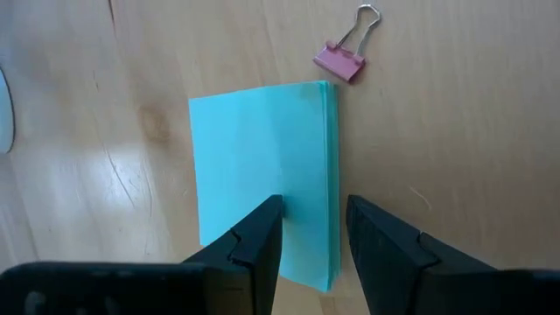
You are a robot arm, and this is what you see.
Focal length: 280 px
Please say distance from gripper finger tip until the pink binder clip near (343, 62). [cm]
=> About 5.6 cm straight-line.
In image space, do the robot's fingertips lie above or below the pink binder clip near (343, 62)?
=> The robot's fingertips appear below the pink binder clip near (343, 62) in the photo.
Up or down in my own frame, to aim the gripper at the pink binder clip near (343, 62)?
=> The gripper should go up.
